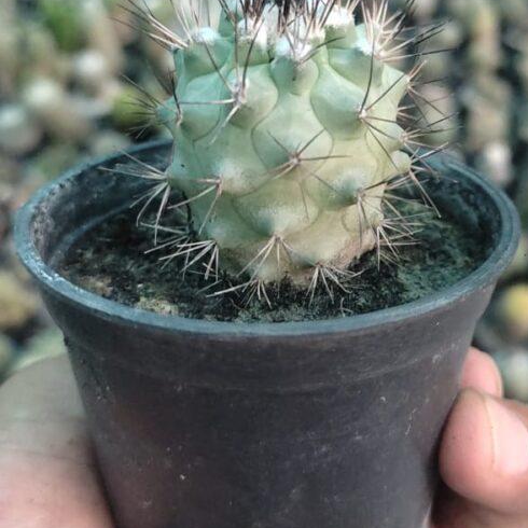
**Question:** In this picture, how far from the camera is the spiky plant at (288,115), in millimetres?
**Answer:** 168 millimetres from the camera.

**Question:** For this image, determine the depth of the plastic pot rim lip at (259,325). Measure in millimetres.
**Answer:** The depth is 159 millimetres.

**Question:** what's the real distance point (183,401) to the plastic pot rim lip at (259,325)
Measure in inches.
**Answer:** ~0.7 inches

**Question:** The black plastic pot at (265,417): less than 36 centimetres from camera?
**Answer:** yes

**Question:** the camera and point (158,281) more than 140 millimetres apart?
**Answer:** yes

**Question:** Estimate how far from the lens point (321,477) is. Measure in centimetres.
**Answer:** It's about 17.7 centimetres away.

